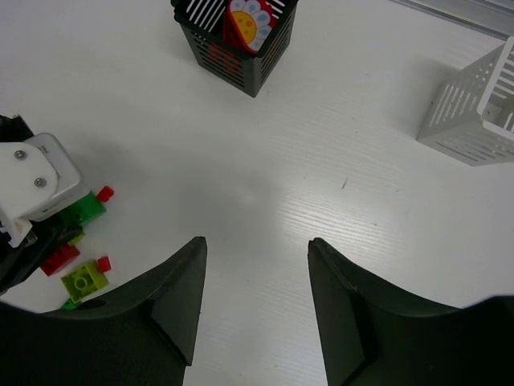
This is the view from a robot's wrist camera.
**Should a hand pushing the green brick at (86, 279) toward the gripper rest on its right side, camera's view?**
no

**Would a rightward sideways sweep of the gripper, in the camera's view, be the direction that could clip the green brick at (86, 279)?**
no

